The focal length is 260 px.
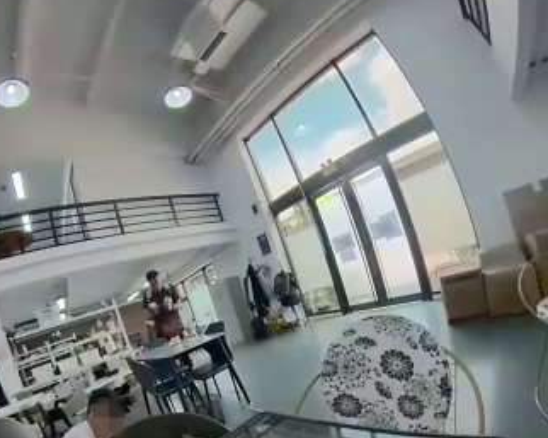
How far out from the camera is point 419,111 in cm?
380.8

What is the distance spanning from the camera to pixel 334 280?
15.273 feet

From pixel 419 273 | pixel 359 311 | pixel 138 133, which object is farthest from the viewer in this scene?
pixel 138 133

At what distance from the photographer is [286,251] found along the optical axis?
5290 mm

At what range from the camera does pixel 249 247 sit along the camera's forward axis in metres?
5.377

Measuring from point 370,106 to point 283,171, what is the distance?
1.908m

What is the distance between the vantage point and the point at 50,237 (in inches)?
133.01

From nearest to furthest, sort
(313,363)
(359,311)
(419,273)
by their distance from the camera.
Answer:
(313,363), (419,273), (359,311)

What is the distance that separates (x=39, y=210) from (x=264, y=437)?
4946mm

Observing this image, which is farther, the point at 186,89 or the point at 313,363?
the point at 186,89

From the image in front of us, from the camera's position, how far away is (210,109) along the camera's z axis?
218.27 inches

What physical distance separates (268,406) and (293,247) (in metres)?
3.631

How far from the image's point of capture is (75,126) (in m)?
4.237

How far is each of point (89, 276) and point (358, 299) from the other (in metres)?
4.696

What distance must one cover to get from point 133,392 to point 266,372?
2268mm

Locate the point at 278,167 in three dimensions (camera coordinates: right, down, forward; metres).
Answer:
(0.091, -1.005, 5.366)

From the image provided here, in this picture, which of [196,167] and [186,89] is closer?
[186,89]

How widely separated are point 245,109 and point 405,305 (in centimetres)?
446.1

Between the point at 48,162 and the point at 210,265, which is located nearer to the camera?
the point at 48,162

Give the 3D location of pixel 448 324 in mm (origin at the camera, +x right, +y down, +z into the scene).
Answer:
(1952, 985, 2487)

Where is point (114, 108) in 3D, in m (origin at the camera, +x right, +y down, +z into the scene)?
(-2.929, -2.370, 4.656)

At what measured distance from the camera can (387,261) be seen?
162.27 inches

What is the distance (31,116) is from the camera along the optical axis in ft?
11.843
